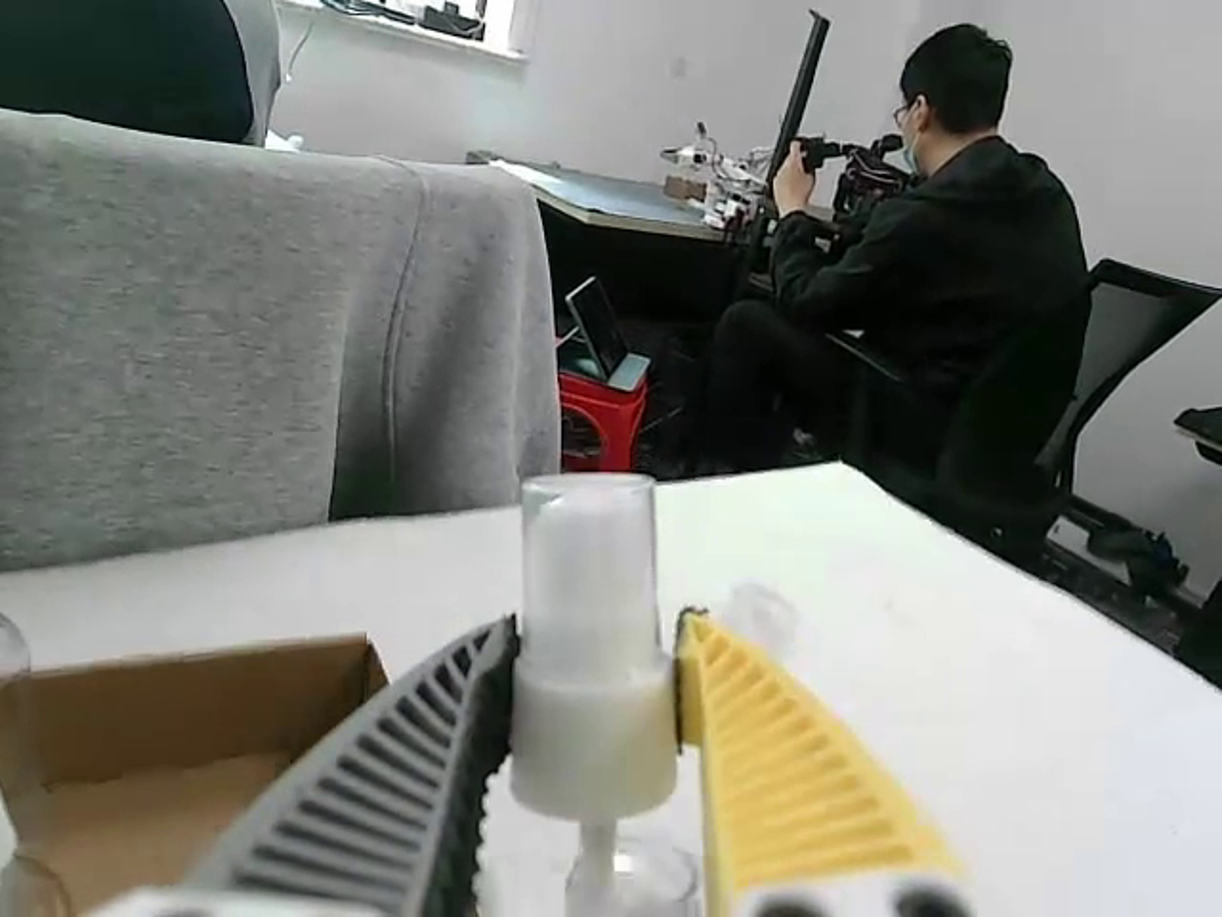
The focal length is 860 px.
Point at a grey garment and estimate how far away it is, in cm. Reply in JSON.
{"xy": [243, 325], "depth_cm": 43.0}
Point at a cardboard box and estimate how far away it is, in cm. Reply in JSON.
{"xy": [159, 749], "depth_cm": 30.9}
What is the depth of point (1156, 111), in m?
2.23
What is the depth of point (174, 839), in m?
0.29
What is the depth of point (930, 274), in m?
1.40
